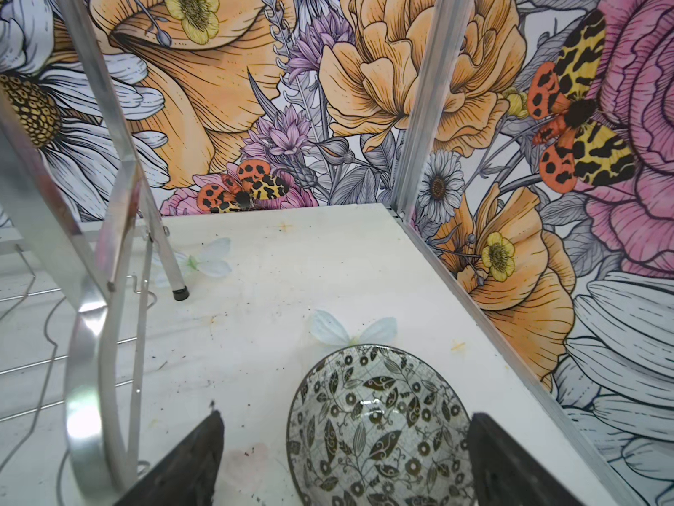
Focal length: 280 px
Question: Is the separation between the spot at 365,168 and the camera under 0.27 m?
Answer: no

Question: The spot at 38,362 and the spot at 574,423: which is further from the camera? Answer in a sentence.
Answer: The farther one is the spot at 574,423.

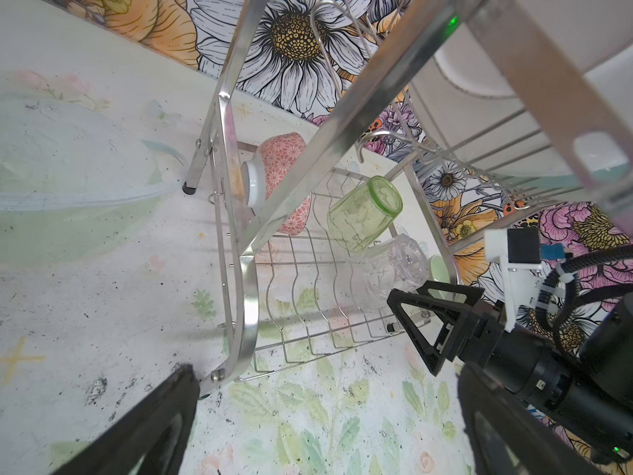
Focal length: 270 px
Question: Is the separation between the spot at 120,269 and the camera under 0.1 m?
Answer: no

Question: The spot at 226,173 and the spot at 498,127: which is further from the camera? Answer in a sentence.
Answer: The farther one is the spot at 226,173.

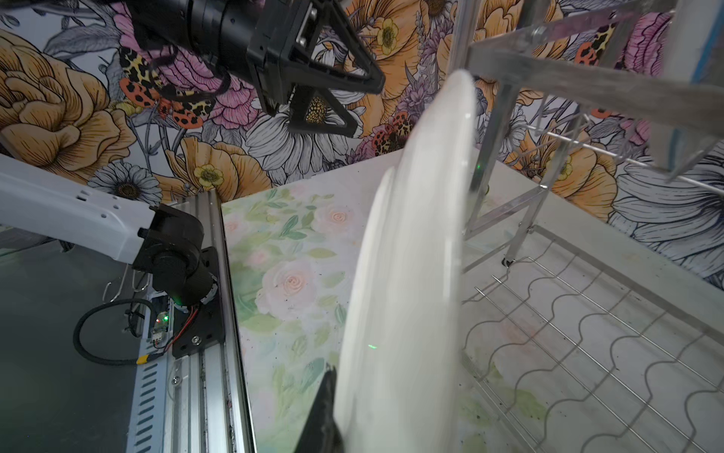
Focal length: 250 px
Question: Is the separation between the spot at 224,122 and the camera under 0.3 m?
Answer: no

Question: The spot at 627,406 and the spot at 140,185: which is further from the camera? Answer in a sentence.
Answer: The farther one is the spot at 140,185.

